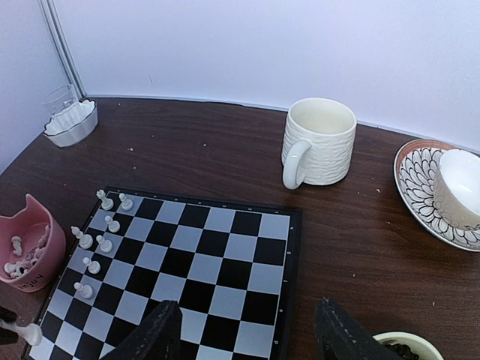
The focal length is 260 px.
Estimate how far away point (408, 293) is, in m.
0.222
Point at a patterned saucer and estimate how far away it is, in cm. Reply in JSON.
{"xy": [415, 164], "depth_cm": 33.2}
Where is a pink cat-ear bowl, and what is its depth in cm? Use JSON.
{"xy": [27, 224], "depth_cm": 29.8}
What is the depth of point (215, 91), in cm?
53.7
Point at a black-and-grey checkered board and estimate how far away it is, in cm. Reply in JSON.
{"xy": [222, 259], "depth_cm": 25.9}
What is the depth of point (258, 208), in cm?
30.2
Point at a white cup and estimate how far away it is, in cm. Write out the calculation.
Pixel: (320, 125)
Edges: (284, 141), (352, 148)
Apparent size = √((352 − 284)² + (148 − 141)²) = 68 px
Physical size ≈ 9.0 cm
Distance = focal length × physical size / apparent size = 260 × 9.0 / 68 = 34.4 cm
